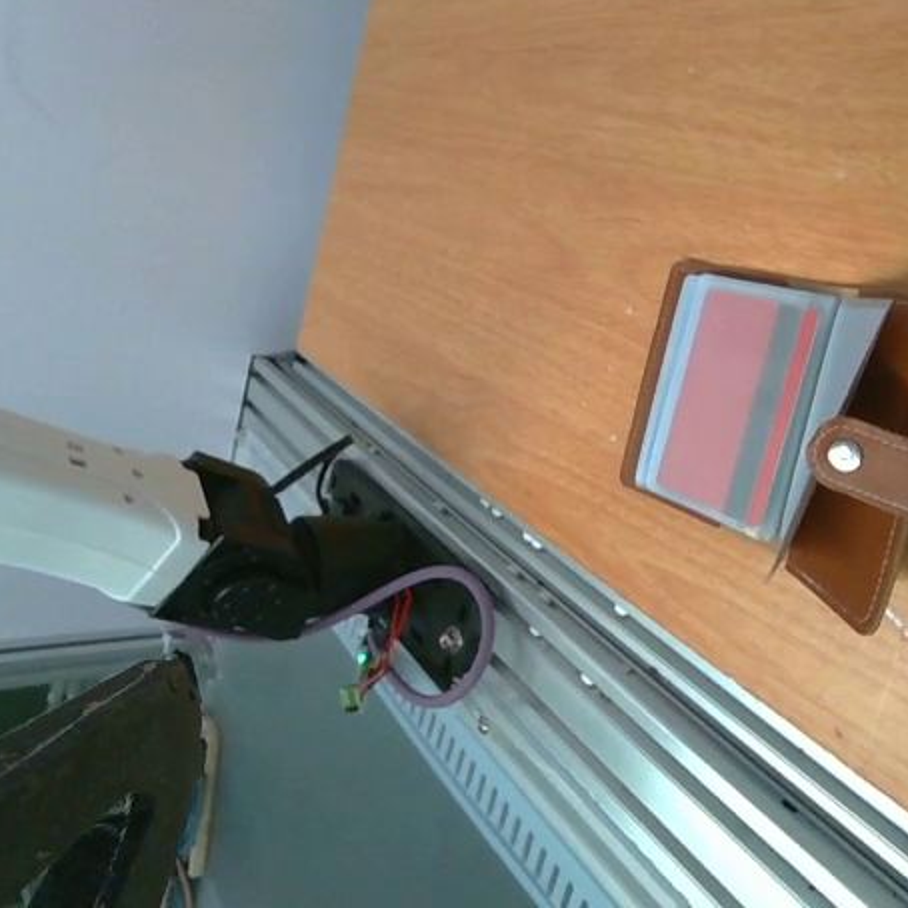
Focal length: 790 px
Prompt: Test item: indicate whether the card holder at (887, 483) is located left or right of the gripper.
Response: right

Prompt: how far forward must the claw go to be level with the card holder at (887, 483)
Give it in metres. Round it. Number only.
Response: 0.12

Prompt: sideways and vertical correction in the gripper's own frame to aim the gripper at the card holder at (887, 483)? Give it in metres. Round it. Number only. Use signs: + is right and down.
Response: (0.09, 0.04)

